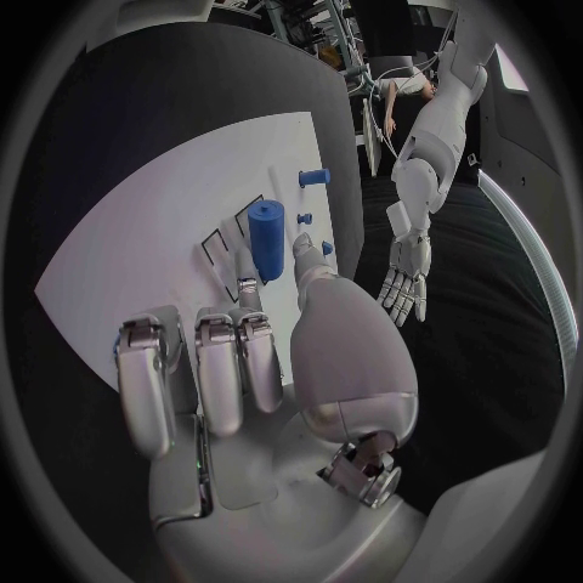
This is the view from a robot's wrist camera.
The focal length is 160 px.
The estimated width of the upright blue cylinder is 3.0 cm.
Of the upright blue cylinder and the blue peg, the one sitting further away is the blue peg.
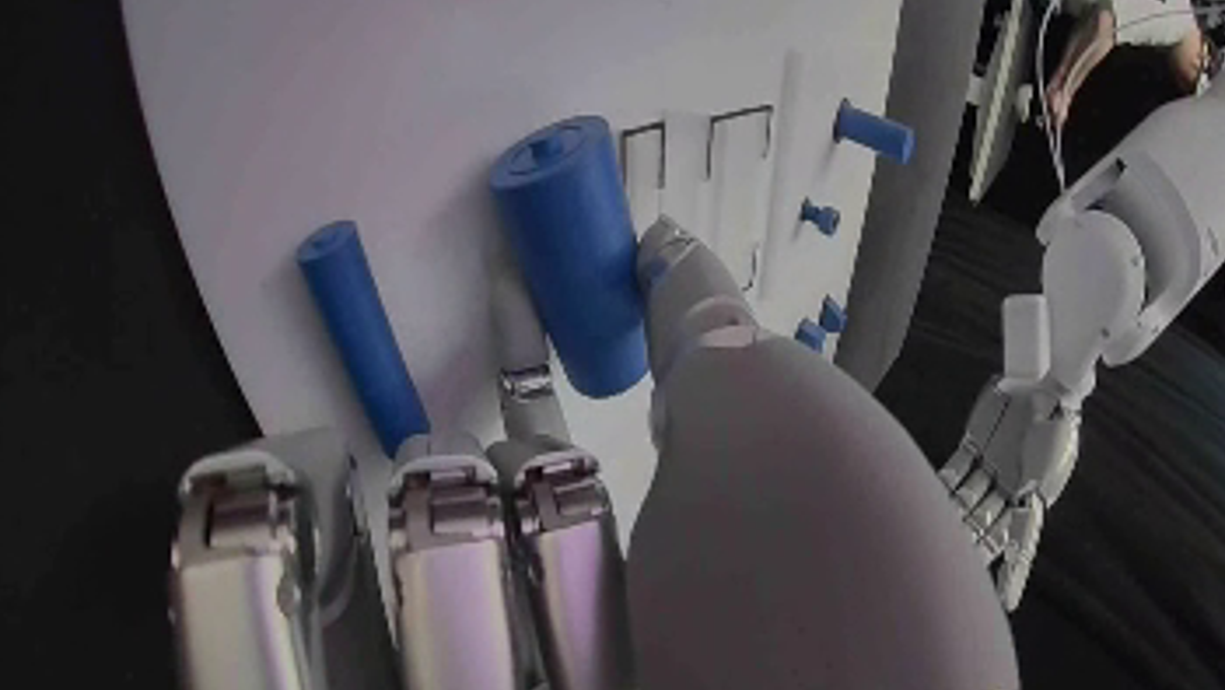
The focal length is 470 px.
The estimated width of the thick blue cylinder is 3.2 cm.
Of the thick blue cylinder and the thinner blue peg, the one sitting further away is the thick blue cylinder.
